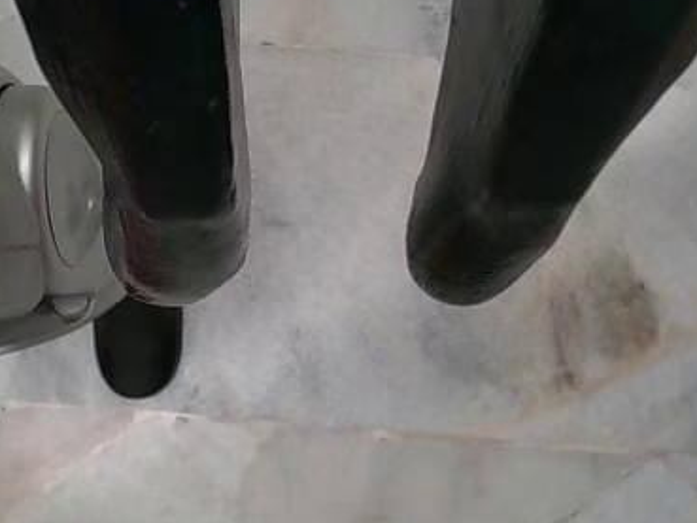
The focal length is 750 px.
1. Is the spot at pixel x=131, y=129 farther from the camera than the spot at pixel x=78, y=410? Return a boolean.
False
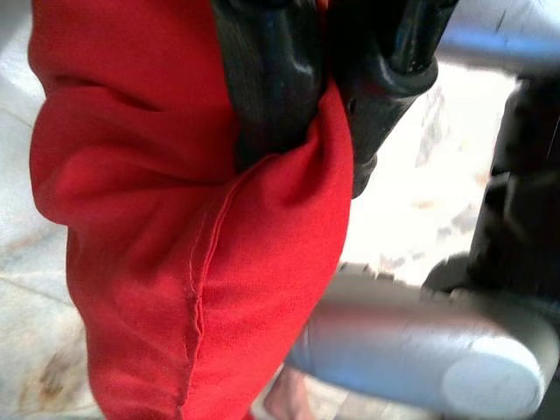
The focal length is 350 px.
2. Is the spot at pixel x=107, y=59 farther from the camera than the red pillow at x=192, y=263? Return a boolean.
True
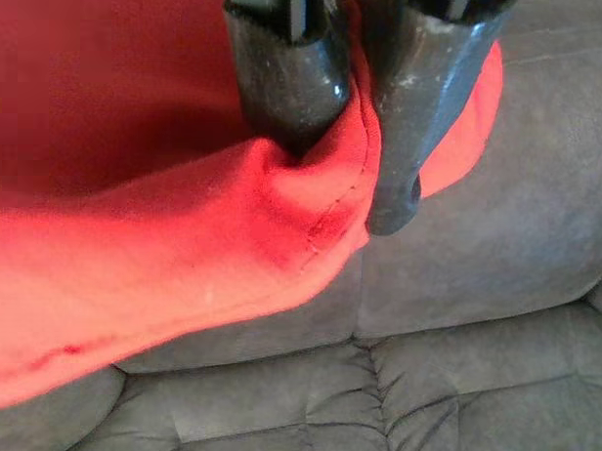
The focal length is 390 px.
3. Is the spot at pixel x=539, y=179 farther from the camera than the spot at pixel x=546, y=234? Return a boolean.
False
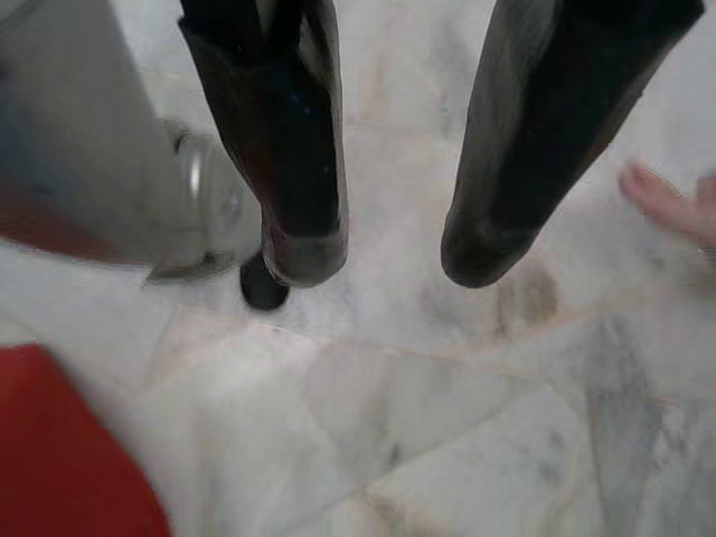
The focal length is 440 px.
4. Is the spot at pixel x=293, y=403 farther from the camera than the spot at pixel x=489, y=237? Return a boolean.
True
